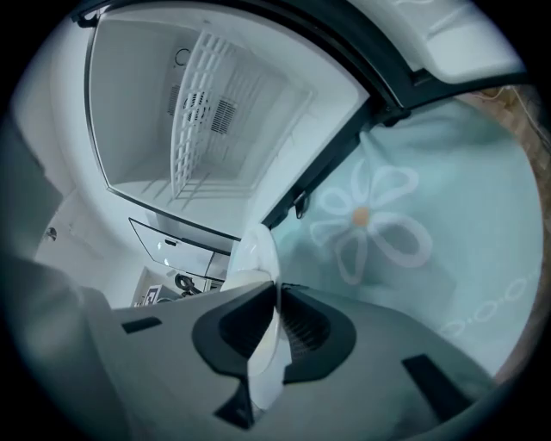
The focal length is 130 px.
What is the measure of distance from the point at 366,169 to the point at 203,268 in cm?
191.6

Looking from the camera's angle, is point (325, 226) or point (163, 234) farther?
point (163, 234)

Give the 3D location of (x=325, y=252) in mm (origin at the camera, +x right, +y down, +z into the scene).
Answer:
(63, 44, 160)

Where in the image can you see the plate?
(269, 362)

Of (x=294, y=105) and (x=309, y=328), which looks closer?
(x=309, y=328)

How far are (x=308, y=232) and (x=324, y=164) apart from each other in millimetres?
108

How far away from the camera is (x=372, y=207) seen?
0.118 meters

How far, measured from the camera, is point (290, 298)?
87 mm

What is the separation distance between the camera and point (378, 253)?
10.0 cm

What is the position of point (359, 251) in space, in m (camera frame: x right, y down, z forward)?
(0.086, 0.034, 0.118)

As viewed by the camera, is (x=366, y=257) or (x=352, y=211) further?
(x=352, y=211)

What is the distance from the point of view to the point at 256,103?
0.262 metres

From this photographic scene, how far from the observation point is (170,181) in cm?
29.7

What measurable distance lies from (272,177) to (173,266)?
2.234m

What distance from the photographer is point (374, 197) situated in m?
0.118

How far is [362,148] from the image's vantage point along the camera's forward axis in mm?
143

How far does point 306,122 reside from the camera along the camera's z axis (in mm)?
216

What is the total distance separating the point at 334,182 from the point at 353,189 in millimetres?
40
